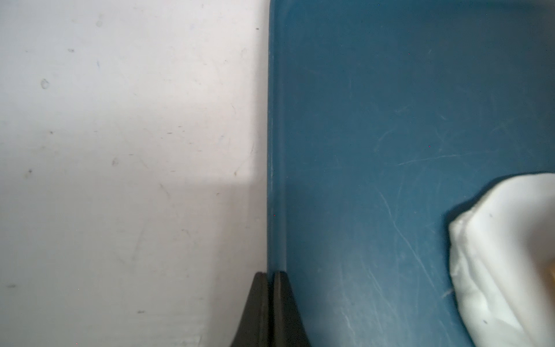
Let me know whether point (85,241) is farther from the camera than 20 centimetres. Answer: No.
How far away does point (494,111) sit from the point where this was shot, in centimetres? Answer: 11.1 centimetres.
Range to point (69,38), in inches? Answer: 4.4 inches.
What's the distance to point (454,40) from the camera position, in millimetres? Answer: 118 millimetres.
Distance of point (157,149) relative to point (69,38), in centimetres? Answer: 8.3 centimetres.
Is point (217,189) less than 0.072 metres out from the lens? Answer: No.
